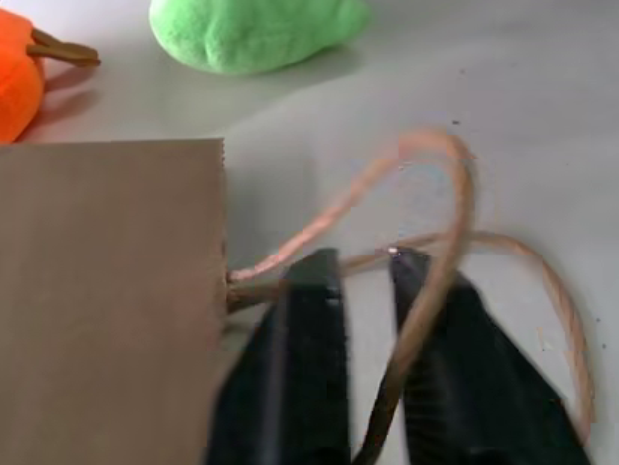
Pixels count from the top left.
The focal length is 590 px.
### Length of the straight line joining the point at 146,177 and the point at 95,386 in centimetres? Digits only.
7.4

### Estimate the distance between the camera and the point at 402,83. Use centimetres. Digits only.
23.3

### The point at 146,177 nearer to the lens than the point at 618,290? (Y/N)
N

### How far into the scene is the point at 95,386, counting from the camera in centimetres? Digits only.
15.0

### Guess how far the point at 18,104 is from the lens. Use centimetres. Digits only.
25.3

